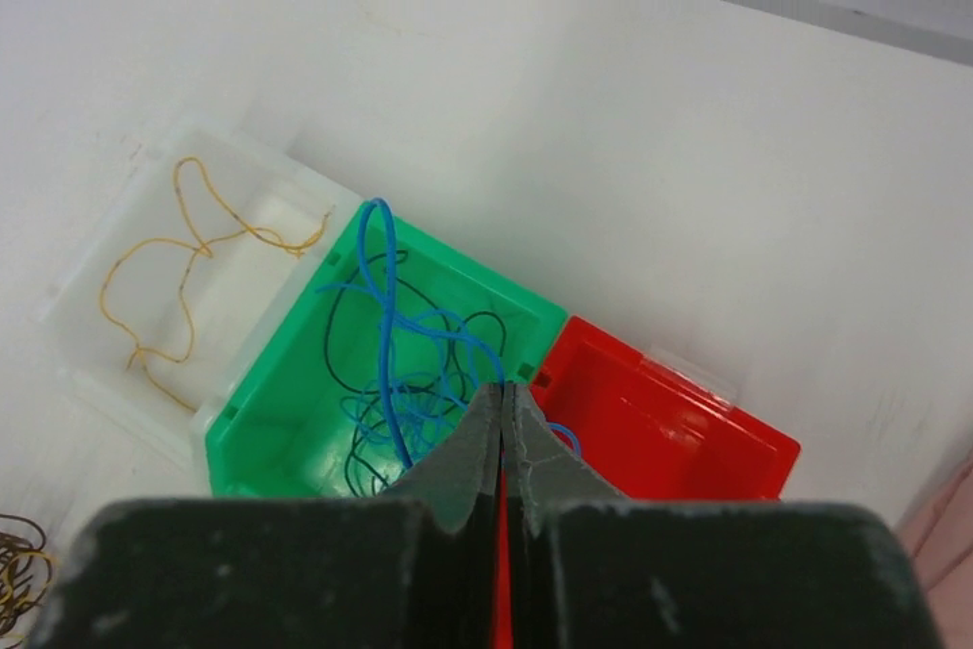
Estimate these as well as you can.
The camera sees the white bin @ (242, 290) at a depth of 0.37 m.
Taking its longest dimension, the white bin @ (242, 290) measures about 0.17 m.
